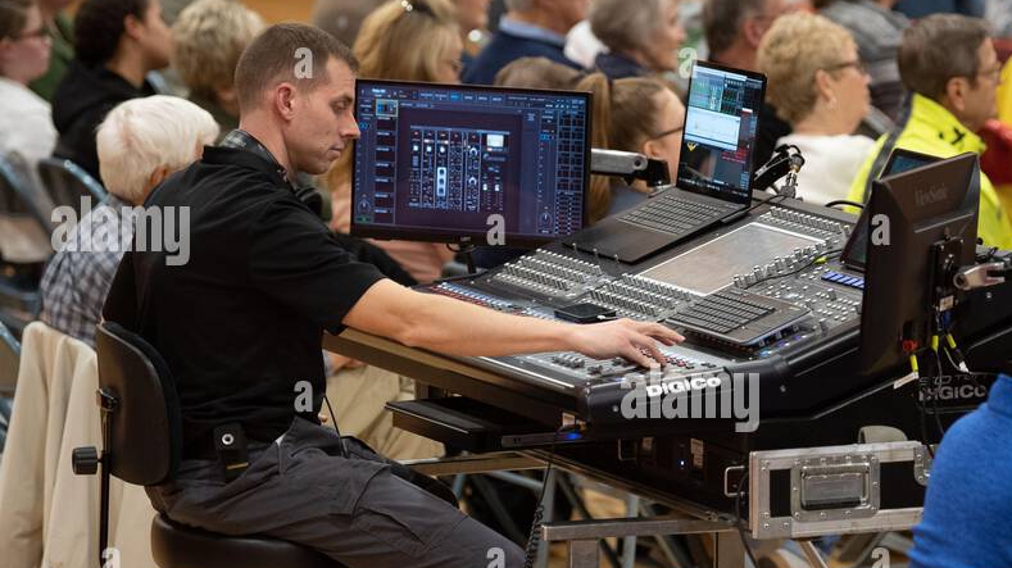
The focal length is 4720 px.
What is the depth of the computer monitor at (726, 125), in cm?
918.4
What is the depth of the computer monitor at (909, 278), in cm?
770.5
